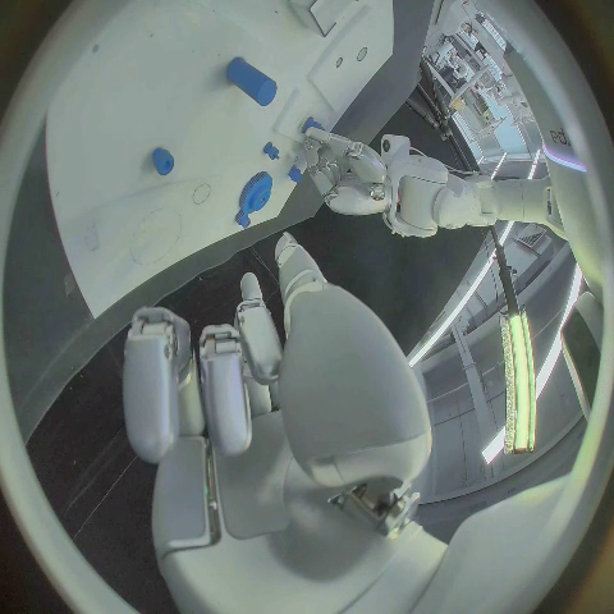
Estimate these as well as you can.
Depth-wise, which is further back, the point at <434, 388> or the point at <404, 271>? Use a full sentence.
=> Seen from the camera, of the point at <434, 388> and the point at <404, 271> the further one is the point at <434, 388>.
camera to the point at <163, 271> distance pls
A rough figure will do. Use a full sentence.
=> From the lens, the point at <163, 271> is about 191 millimetres away.
how far away is the point at <435, 393> from the camera in this shot
A rough figure will do. Use a full sentence.
=> The camera's distance to the point at <435, 393> comes out to 2054 millimetres.
Is the point at <409, 241> nearer to the point the photo was taken from than the point at <294, 127>? Answer yes or no.
=> no
Quick one: depth of the point at <246, 236>? A rough figure will do. Use a full sentence.
=> From the viewpoint of this photo, the point at <246, 236> is 360 millimetres away.
